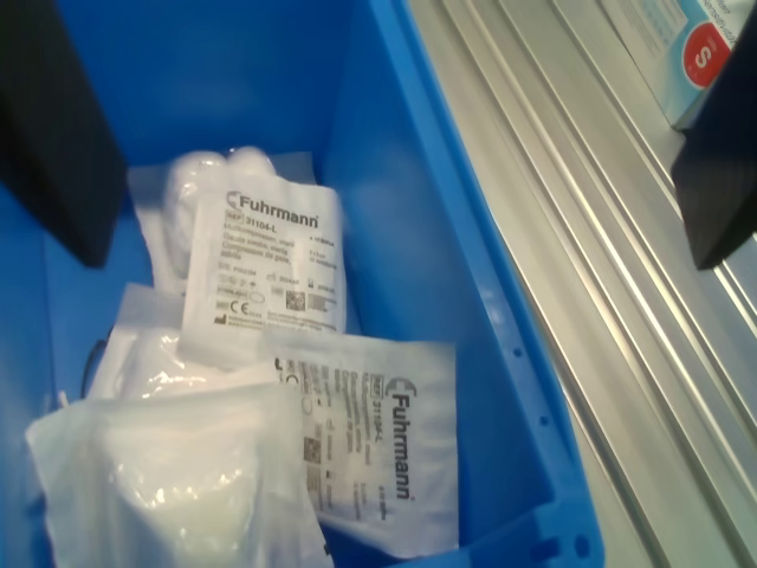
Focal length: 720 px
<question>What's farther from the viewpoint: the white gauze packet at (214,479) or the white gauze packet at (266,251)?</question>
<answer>white gauze packet at (266,251)</answer>
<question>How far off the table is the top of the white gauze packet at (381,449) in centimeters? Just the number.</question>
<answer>9.3</answer>
